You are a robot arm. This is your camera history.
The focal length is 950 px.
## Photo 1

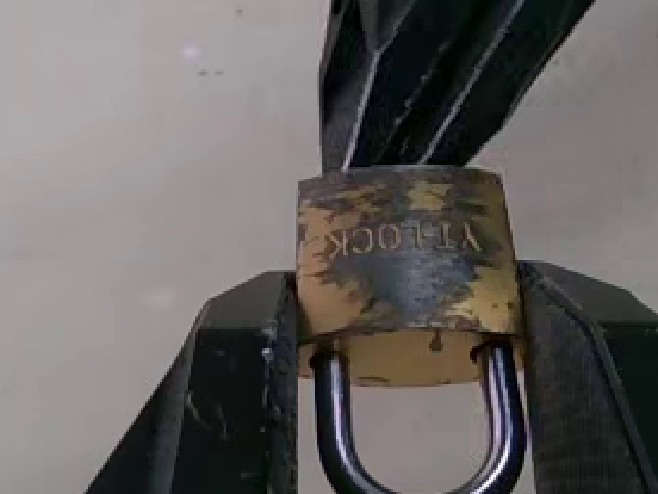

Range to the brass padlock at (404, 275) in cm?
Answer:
9.4cm
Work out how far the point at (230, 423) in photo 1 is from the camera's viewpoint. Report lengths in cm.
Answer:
6.9cm
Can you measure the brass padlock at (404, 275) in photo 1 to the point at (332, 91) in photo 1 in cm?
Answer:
2.9cm
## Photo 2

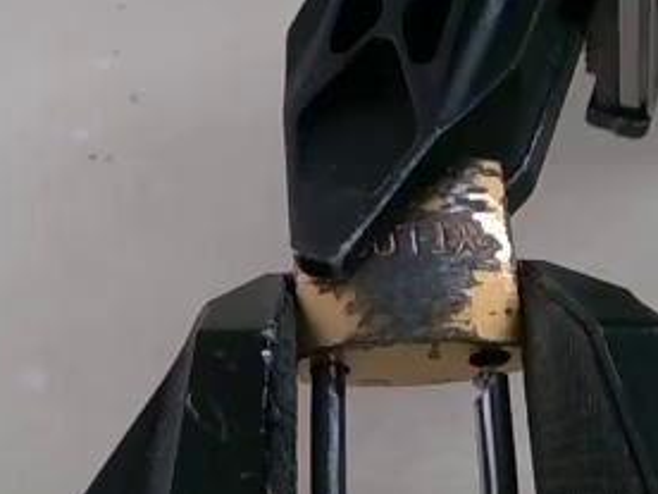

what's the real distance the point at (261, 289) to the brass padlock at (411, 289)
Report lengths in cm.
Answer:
1.5cm
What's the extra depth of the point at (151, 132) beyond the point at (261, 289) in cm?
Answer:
20.3cm
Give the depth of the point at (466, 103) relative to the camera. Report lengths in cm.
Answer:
10.0cm
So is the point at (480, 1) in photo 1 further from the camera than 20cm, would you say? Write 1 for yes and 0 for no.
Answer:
0
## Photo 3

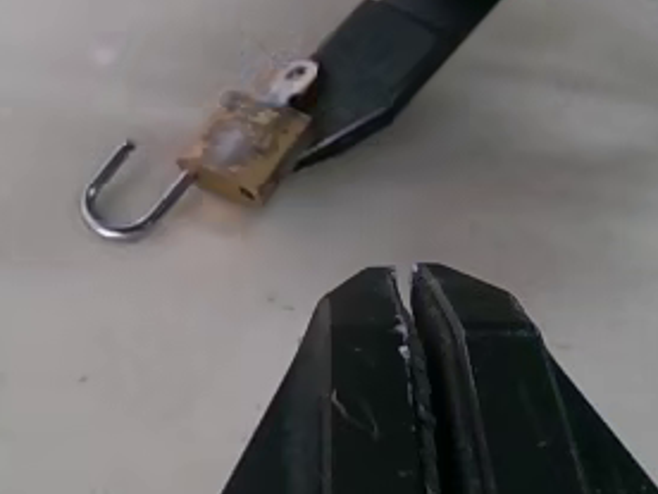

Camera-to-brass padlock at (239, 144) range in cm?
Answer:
20.8cm
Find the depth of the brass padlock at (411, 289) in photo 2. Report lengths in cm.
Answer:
9.3cm
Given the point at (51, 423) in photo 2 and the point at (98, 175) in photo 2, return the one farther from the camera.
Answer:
the point at (98, 175) in photo 2
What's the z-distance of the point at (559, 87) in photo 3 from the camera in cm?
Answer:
24.3cm
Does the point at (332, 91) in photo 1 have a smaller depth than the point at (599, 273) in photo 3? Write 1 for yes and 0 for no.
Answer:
1
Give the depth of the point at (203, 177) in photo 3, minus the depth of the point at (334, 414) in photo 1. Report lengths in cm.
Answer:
11.7cm
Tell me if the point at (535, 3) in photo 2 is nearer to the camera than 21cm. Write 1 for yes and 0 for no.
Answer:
1
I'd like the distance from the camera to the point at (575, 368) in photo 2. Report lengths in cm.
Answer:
8.0cm
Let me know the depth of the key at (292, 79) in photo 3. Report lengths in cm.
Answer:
21.8cm
